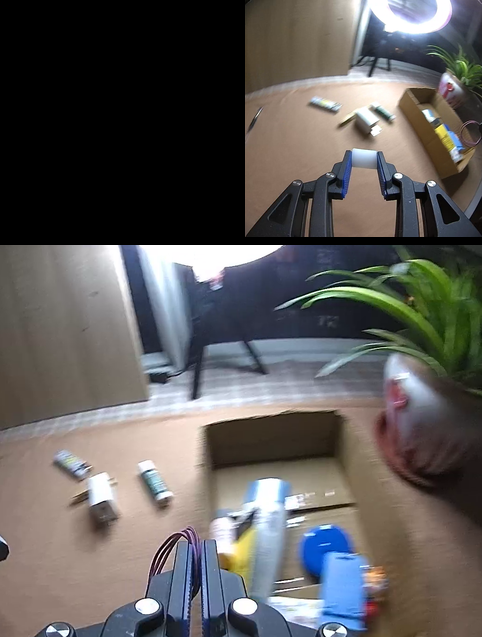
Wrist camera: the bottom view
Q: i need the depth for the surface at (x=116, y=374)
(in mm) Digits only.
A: 460
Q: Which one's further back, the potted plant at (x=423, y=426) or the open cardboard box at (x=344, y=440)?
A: open cardboard box
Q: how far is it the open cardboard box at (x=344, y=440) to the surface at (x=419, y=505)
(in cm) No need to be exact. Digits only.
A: 13
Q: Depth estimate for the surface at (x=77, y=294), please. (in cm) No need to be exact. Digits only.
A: 38
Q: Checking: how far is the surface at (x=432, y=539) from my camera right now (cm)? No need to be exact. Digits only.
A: 26
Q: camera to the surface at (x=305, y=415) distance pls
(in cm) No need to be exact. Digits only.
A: 33
